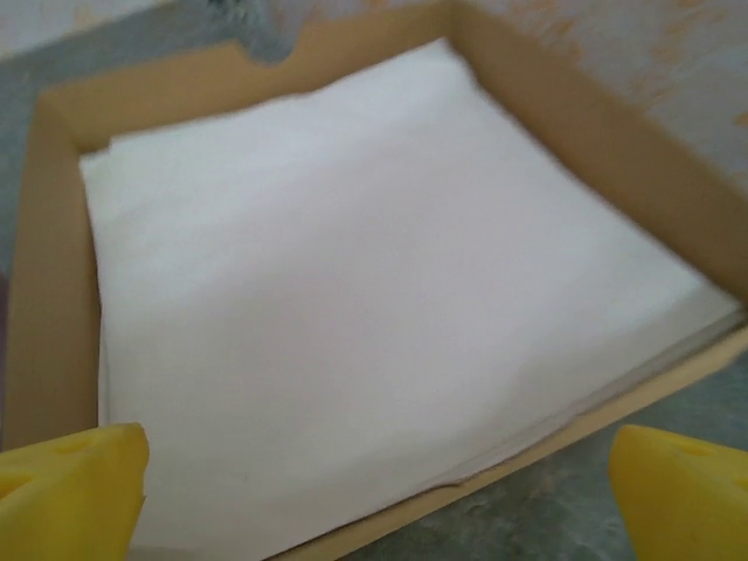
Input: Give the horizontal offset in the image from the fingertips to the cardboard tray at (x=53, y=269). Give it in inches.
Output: left by 4
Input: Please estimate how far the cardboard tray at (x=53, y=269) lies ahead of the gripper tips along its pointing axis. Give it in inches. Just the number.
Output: 3
